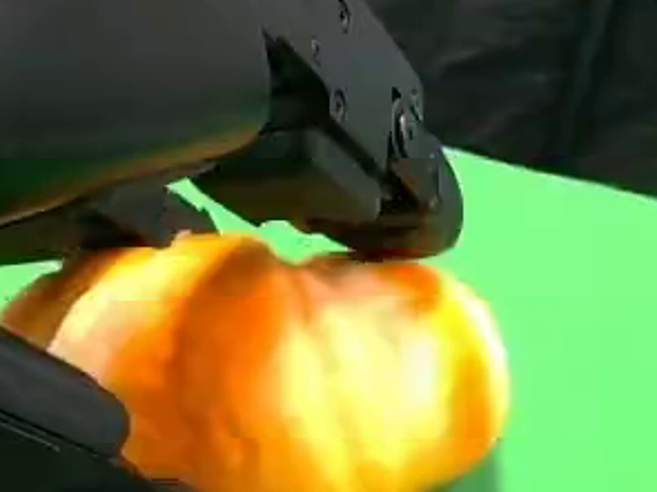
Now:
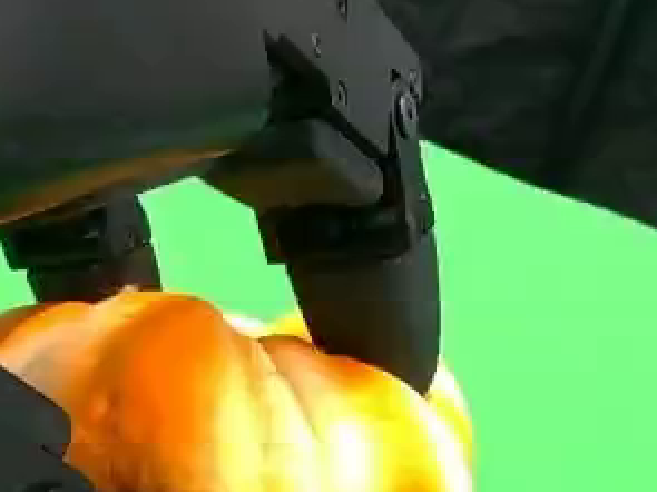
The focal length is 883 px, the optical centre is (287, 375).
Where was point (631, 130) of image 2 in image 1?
[627, 125]
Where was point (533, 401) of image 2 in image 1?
[558, 356]
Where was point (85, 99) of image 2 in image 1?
on the gripper
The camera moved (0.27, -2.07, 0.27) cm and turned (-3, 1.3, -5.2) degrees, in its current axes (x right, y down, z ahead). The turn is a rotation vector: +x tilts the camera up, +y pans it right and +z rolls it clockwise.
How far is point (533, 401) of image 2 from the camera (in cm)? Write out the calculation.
In image 1: (558, 356)
Lens distortion: small
Corrected for the turn = (558, 356) rotated by (3, -1.3, 5.2) degrees = (539, 334)
Disparity in y = 334 - 401 = -67 px
Pixels from centre = 334 - 375 = -41 px
Depth = (focal length * move down - pixels from centre * move ahead) / disparity = (883 * (-2.07) - (-41) * 0.27) / (-67) = (-1827.81 - (-11.07)) / (-67) = -1816.74 / (-67) = 27.1 cm
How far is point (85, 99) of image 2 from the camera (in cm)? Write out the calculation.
In image 1: it moves with the camera, so can't triangulate
Depth ≈ 6.9 cm
